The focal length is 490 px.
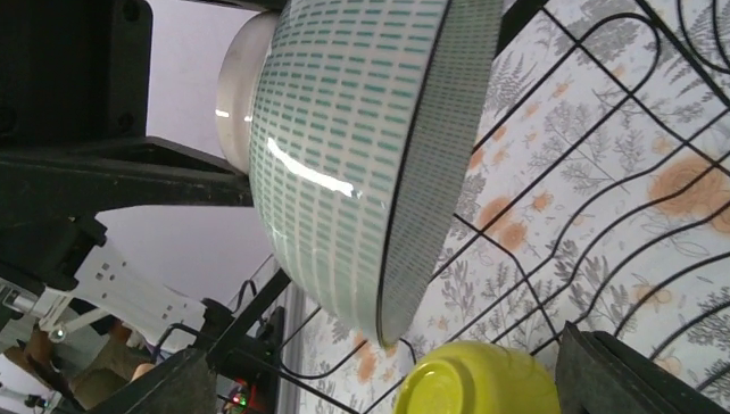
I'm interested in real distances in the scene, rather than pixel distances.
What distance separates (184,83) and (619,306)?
71.0cm

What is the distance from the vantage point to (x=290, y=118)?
0.099 meters

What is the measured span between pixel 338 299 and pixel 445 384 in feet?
0.676

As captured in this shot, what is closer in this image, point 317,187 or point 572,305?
point 317,187

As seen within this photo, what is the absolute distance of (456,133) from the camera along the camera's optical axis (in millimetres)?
160

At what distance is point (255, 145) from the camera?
113 millimetres

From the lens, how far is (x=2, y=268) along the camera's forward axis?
1.296 ft

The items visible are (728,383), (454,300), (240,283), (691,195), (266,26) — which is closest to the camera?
(266,26)

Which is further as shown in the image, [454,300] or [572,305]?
[454,300]

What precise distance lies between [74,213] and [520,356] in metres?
0.250

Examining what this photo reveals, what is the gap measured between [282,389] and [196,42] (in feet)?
1.724

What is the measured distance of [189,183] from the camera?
13.6 cm

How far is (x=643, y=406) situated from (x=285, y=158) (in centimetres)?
7.5

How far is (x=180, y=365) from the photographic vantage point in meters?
0.083

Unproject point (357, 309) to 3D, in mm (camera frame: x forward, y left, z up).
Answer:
(102, 1, -21)

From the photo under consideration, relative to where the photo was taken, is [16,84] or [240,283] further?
[240,283]

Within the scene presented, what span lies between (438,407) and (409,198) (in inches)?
6.84

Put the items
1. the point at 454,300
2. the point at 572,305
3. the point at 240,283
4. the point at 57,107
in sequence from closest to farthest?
the point at 57,107 → the point at 572,305 → the point at 454,300 → the point at 240,283

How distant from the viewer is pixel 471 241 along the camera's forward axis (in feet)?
1.498

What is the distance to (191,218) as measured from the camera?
3.024 feet

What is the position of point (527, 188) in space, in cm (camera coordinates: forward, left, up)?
(44.0, -14.7, 1.7)

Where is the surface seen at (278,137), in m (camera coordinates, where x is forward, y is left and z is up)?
(0.103, 0.018, 0.015)

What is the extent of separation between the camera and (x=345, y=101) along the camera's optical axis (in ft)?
0.293
